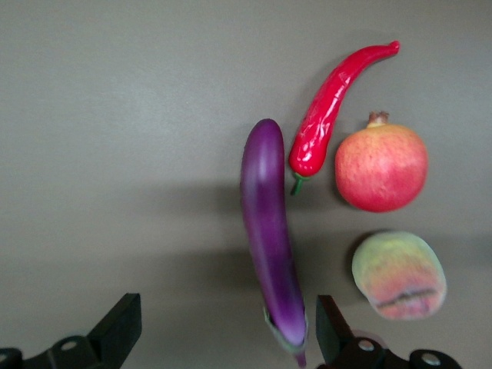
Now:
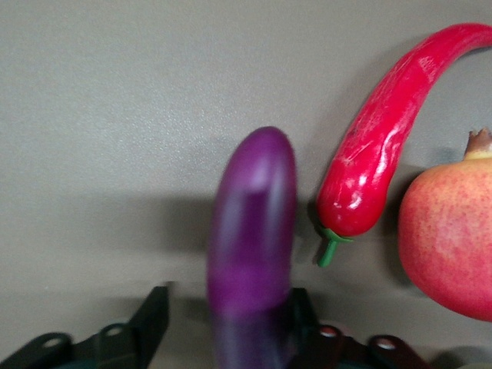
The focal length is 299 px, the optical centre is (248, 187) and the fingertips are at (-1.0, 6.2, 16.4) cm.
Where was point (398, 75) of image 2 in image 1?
[328, 83]
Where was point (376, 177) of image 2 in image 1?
[318, 142]
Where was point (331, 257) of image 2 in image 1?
[299, 188]
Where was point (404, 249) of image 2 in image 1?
[336, 180]
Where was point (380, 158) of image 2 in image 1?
[320, 131]
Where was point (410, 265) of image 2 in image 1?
[339, 188]
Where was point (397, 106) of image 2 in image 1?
[327, 102]
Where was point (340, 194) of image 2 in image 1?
[299, 153]
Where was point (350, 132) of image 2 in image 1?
[304, 118]
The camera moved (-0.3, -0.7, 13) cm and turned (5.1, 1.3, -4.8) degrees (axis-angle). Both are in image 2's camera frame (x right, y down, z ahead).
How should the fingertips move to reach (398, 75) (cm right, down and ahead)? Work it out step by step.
Same point in image 1: (328, 83)
Lens distortion: small
Corrected for the turn = (328, 83) rotated by (-5.1, -1.3, 4.8) degrees = (326, 119)
Parallax in x = 326 - 398 = -72 px
Pixels from centre = 326 - 248 = 78 px
Depth = (focal length * move right - pixels from centre * move ahead) / parallax = (299 * (-0.3) - 78 * 13) / (-72) = (-89.7 - 1014) / (-72) = -1103.7 / (-72) = 15.3 cm
Right of the camera = (x - centre x) * depth / focal length = (398 - 248) * 15.3 / 299 = 7.7 cm
Down from the camera = (y - centre y) * depth / focal length = (75 - 187) * 15.3 / 299 = -5.7 cm
Offset = (right, down, depth) - fingertips = (7.7, -5.7, 15.3) - (-1.0, 6.2, 16.4) = (8.7, -11.9, -1.1) cm
Would closing now pinch that exact spot? no
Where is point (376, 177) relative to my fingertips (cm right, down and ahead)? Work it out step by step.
Same point in image 1: (318, 142)
Lens distortion: small
Corrected for the turn = (318, 142) rotated by (-5.1, -1.3, 4.8) degrees = (313, 175)
Parallax in x = 313 - 376 = -63 px
Pixels from centre = 313 - 248 = 65 px
Depth = (focal length * move right - pixels from centre * move ahead) / parallax = (299 * (-0.3) - 65 * 13) / (-63) = (-89.7 - 845) / (-63) = -934.7 / (-63) = 14.8 cm
Right of the camera = (x - centre x) * depth / focal length = (376 - 248) * 14.8 / 299 = 6.3 cm
Down from the camera = (y - centre y) * depth / focal length = (177 - 187) * 14.8 / 299 = -0.5 cm
Offset = (right, down, depth) - fingertips = (6.3, -0.5, 14.8) - (-1.0, 6.2, 16.4) = (7.3, -6.7, -1.6) cm
Would closing now pinch that exact spot? no
